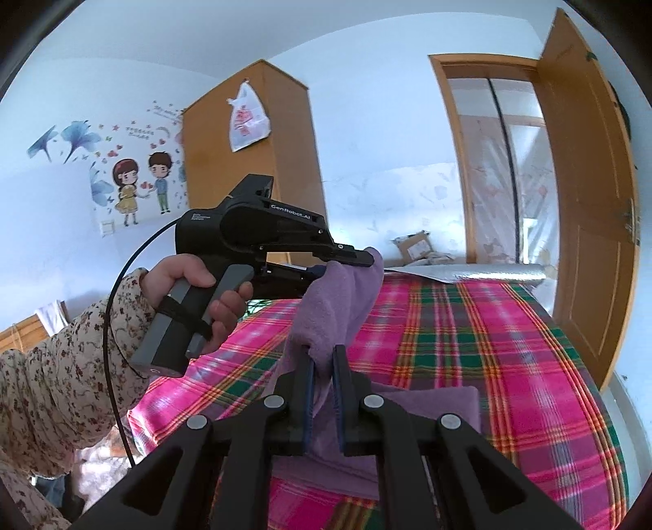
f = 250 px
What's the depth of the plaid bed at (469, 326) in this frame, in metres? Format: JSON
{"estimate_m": 0.434}

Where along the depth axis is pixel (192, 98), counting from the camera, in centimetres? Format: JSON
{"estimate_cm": 143.2}

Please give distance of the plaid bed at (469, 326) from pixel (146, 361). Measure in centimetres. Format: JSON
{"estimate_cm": 50.8}

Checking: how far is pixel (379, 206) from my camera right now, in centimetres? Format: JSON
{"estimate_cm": 159.4}

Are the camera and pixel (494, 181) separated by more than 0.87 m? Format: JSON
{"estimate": true}

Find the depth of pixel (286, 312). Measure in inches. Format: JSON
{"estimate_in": 26.5}

